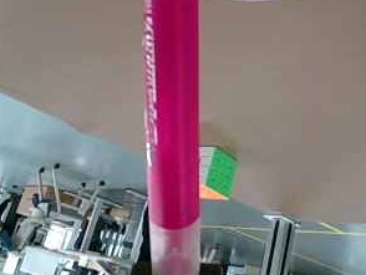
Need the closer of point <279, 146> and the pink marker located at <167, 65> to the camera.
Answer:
The closer one is the pink marker located at <167, 65>.
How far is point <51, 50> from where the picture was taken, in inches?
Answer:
The depth is 19.8 inches.
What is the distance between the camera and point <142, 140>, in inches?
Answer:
Approximately 28.6 inches.
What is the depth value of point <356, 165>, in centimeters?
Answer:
Roughly 60.2 centimeters.
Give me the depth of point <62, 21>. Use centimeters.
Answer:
Roughly 43.7 centimeters.
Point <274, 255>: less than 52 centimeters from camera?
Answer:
no
